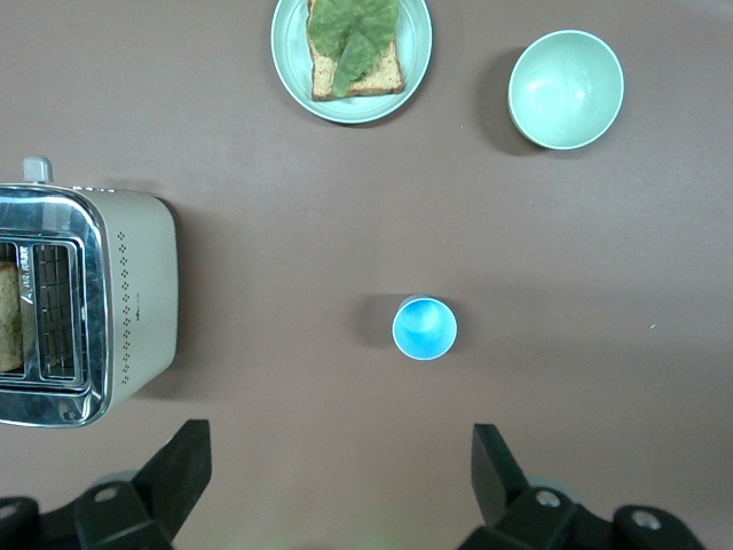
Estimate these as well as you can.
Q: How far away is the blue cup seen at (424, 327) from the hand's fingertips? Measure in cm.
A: 44.6
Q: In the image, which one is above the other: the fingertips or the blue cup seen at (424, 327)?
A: the blue cup seen at (424, 327)
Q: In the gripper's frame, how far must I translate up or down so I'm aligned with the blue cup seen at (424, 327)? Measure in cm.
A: down 4.0
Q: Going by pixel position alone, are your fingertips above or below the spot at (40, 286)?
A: below
